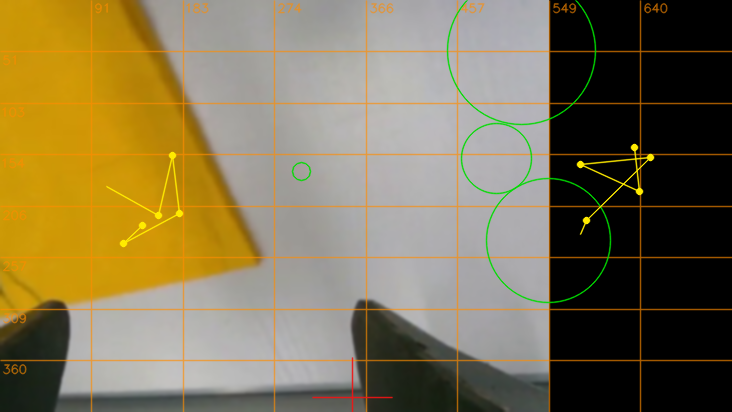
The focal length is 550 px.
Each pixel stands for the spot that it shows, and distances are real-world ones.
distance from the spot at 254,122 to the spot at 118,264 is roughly 14.0 cm
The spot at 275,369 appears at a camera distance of 35.9 cm.
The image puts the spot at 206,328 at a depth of 35.4 cm.
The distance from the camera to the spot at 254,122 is 27.0 cm.
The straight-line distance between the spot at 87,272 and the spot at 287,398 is 16.2 cm.
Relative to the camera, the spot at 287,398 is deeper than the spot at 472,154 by 12.3 cm.
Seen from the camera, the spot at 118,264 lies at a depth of 34.4 cm.
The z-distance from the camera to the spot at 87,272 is 35.5 cm.
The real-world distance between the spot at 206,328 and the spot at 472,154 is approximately 19.6 cm.
